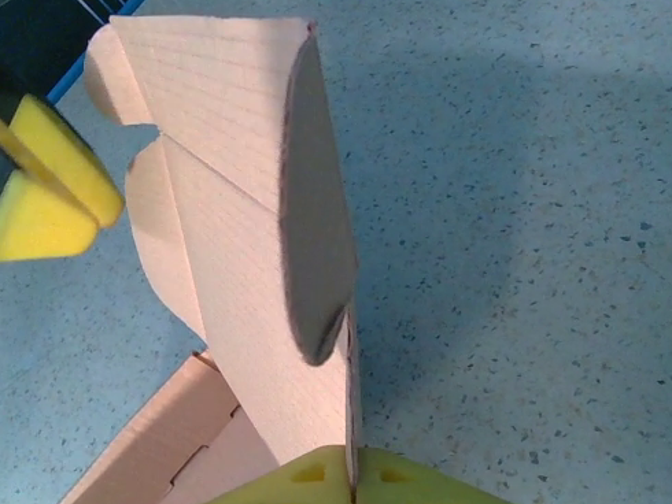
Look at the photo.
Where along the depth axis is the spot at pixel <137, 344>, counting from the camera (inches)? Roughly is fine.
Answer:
13 inches
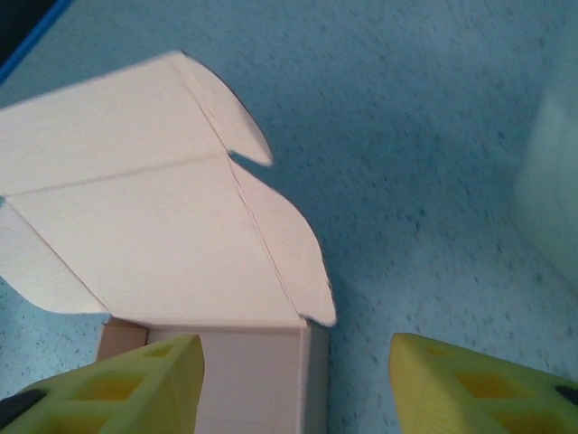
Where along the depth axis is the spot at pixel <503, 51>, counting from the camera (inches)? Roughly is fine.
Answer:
9 inches
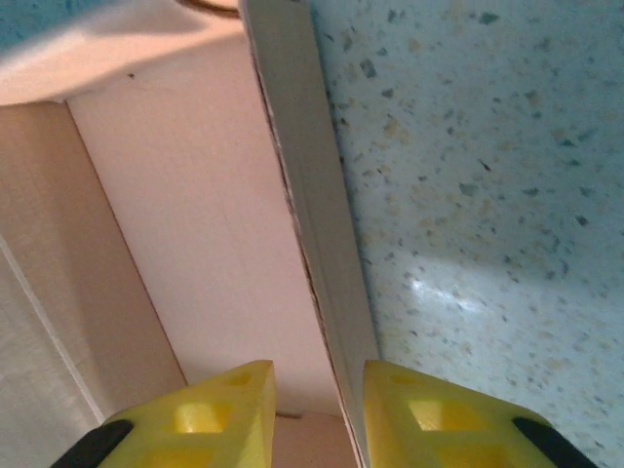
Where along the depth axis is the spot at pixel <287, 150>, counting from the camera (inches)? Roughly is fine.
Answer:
3 inches
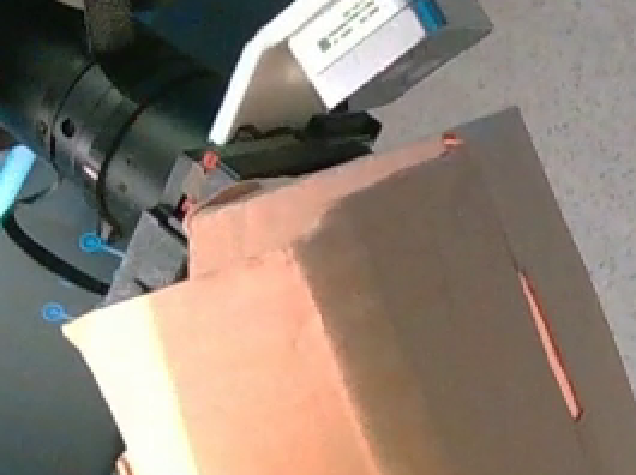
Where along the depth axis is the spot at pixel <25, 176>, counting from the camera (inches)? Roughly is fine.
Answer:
30 inches
